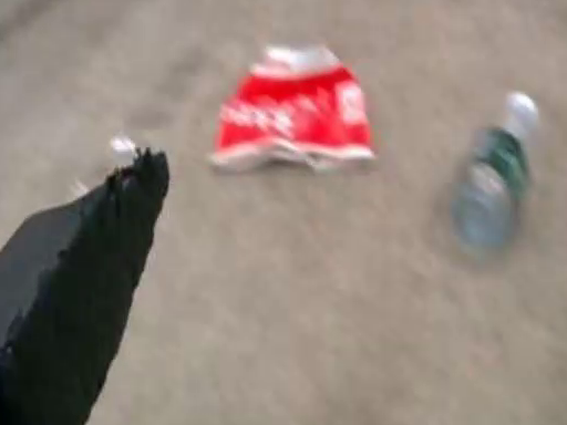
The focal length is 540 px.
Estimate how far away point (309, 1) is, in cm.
79.0
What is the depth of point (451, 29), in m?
0.737
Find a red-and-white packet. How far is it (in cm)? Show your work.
Location: (297, 109)
Edge pixels: (222, 109), (365, 107)
Size in pixels = sqrt((365 - 222)^2 + (109 - 107)^2) = 143 px
Actual size: about 15.1 cm
Distance from the camera = focal length * actual size / size in pixels = 540 * 15.1 / 143 = 57.0 cm
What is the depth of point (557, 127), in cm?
59.8
